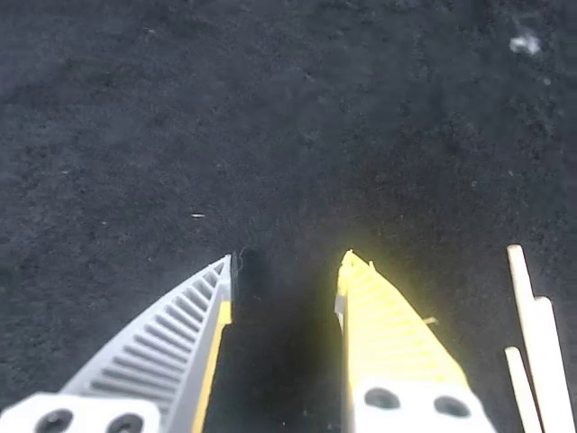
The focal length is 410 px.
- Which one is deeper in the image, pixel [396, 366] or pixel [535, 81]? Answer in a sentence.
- I think pixel [535, 81].
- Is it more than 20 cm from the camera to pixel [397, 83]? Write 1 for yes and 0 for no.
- 0
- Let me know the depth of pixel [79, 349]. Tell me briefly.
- 12.6 cm, roughly.
